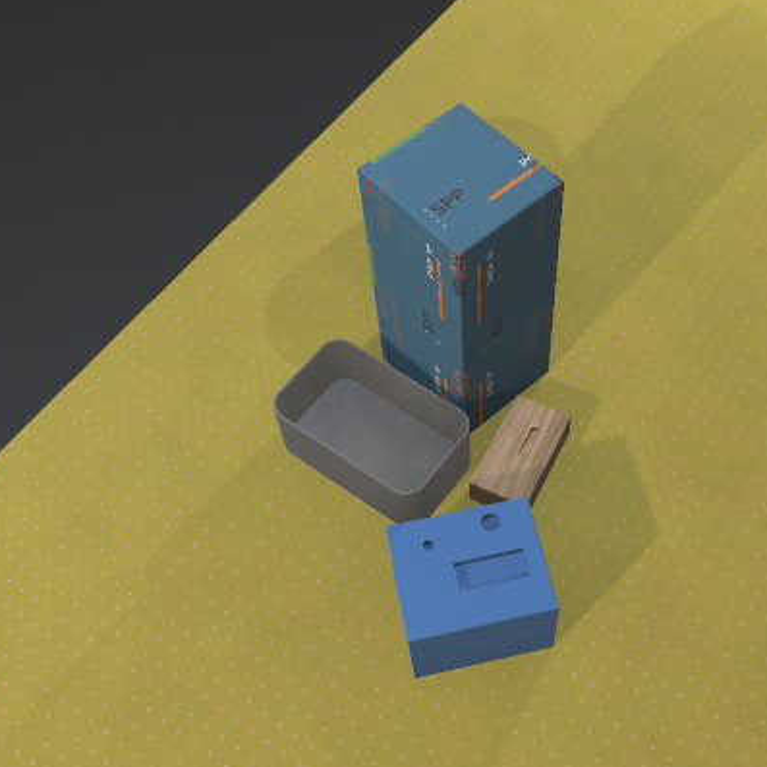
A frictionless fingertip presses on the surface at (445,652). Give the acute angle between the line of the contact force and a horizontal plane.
about 0°
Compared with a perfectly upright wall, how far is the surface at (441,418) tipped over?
about 0°
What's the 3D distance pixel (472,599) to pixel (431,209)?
about 21 cm
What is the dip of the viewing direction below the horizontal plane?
about 57°
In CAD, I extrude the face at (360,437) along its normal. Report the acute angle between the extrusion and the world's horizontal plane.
about 90°
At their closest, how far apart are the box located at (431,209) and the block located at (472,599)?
about 8 cm
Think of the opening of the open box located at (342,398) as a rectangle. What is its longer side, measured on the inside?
about 11 cm
